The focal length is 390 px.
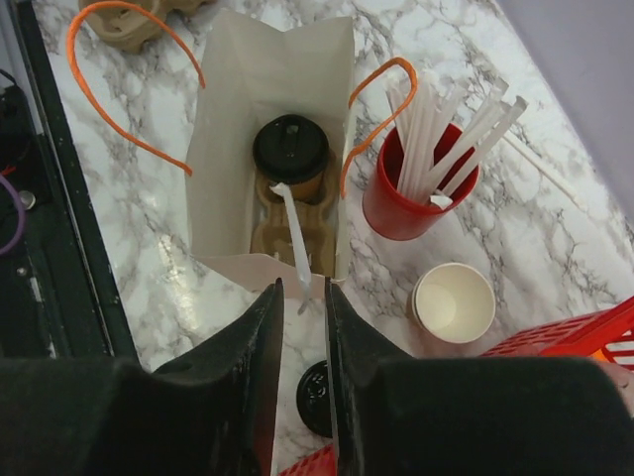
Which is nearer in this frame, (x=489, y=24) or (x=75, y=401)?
(x=75, y=401)

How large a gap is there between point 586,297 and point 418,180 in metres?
0.305

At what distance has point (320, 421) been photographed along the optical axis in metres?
0.476

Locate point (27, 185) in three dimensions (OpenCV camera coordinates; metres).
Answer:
(-0.419, -0.078, 0.551)

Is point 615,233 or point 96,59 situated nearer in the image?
point 615,233

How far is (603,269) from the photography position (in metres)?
0.542

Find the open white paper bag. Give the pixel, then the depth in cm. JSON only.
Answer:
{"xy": [239, 99], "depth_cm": 38.3}

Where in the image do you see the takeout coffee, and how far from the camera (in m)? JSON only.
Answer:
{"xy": [289, 149], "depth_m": 0.443}

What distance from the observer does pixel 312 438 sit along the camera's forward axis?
19.22 inches

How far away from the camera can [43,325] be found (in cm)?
51.3

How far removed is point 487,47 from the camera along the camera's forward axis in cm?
61.9

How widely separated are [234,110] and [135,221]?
272 mm

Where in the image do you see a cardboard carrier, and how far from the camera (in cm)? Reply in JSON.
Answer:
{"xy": [278, 223], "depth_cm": 50.8}

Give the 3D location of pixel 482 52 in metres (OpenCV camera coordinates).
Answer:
(0.262, -0.301, 0.617)

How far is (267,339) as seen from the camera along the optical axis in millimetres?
90

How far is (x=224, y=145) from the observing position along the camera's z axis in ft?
1.172

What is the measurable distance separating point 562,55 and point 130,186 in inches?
26.17

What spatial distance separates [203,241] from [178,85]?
40.6cm

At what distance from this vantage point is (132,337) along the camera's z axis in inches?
20.30

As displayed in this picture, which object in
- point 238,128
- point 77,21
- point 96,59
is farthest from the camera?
point 96,59
